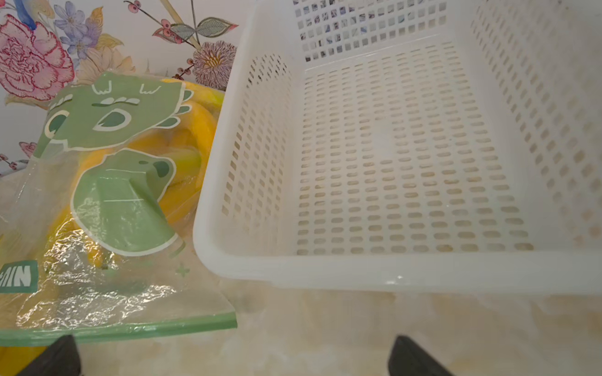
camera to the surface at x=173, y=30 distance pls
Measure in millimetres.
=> Roughly 420 mm from the viewpoint.
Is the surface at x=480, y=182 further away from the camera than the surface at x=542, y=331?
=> Yes.
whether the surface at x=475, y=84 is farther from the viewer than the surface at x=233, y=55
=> No.
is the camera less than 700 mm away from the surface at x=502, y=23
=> Yes.
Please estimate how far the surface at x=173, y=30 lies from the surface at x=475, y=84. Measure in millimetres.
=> ~380 mm
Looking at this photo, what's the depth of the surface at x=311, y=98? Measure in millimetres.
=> 403 mm from the camera.
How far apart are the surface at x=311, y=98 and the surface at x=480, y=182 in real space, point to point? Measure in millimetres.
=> Close to 204 mm.
